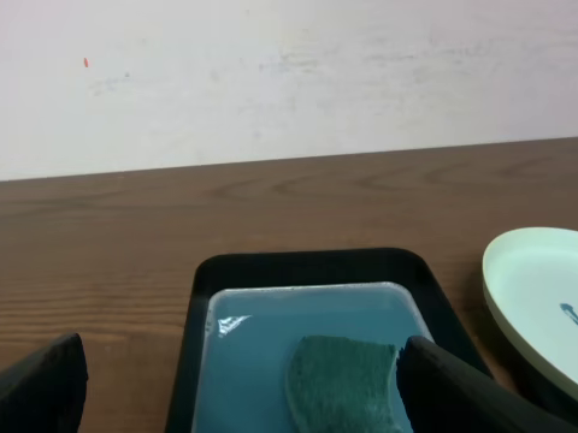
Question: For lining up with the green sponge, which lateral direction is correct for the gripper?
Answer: right

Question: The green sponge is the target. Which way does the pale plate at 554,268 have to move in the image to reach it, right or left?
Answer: left

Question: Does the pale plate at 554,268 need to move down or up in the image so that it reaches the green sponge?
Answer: down

